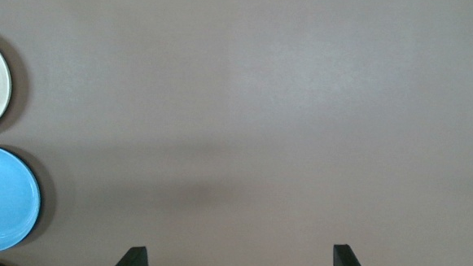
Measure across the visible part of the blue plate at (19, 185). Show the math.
Physical size ≈ 15.1 cm
Edges: (19, 159), (19, 241)
Apparent size = 241 - 159 = 82 px
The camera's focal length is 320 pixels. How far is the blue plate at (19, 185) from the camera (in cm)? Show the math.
Distance = focal length · physical size / apparent size = 320 · 15.1 / 82 = 58.9 cm
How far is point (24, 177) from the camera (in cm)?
58.0
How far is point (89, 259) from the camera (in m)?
0.608
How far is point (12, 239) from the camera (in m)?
0.580
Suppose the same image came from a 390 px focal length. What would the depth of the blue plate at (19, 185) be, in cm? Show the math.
Distance = focal length · physical size / apparent size = 390 · 15.1 / 82 = 71.8 cm
